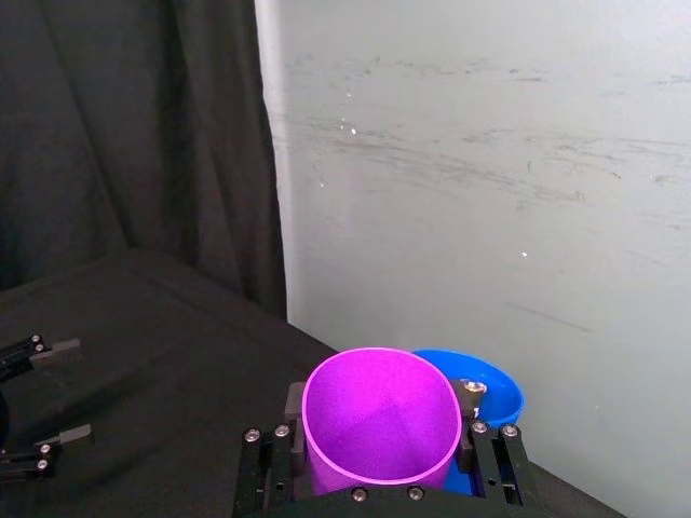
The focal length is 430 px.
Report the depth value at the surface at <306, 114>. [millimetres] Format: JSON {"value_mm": 794}
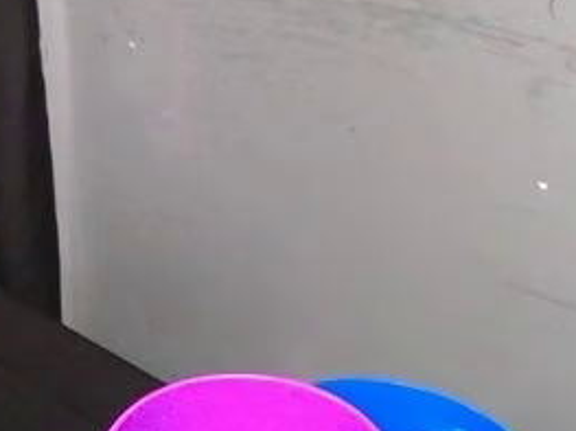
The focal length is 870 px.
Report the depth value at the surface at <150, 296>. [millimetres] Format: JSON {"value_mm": 962}
